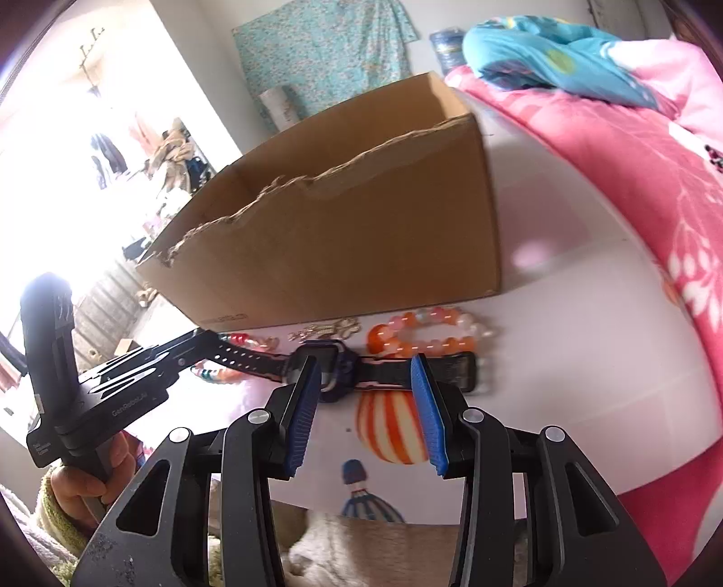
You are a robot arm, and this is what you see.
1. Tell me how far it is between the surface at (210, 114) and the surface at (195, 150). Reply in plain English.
approx 399 mm
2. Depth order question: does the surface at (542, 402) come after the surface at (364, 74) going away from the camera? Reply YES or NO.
NO
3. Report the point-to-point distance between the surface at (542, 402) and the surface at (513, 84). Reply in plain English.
That's roughly 524 mm.
